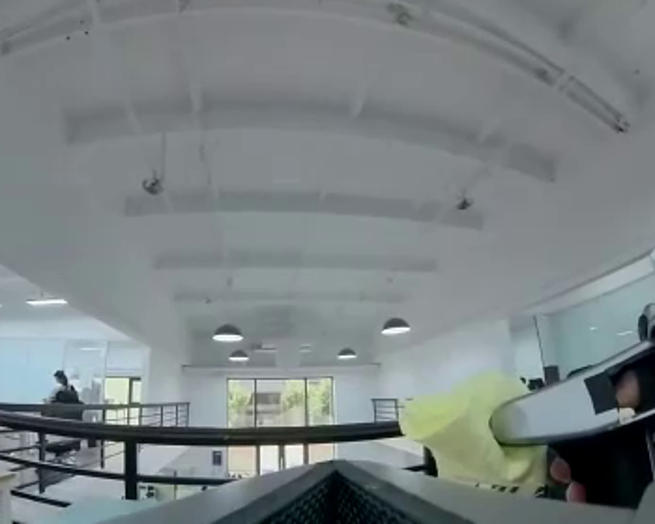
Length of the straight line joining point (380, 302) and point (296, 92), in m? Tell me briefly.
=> Going straight from point (380, 302) to point (296, 92) covers 5.270 metres.
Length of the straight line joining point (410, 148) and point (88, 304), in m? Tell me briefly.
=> Going straight from point (410, 148) to point (88, 304) covers 4.488 metres.
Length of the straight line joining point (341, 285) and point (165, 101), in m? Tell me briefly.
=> Going straight from point (341, 285) to point (165, 101) covers 4.921 metres.
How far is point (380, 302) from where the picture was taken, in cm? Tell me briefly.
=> In camera coordinates, point (380, 302) has a depth of 696.8 centimetres.
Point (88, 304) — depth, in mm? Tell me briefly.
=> Point (88, 304) has a depth from the camera of 2743 millimetres.
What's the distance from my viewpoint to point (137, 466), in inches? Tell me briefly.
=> The depth of point (137, 466) is 32.8 inches.
